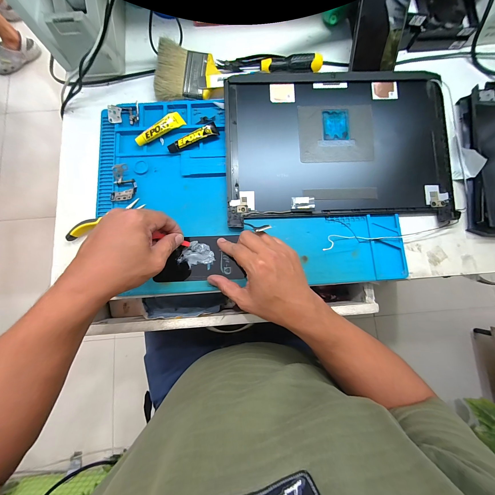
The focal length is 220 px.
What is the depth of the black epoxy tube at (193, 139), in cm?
36.6
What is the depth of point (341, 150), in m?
0.36
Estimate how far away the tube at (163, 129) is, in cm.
36.7
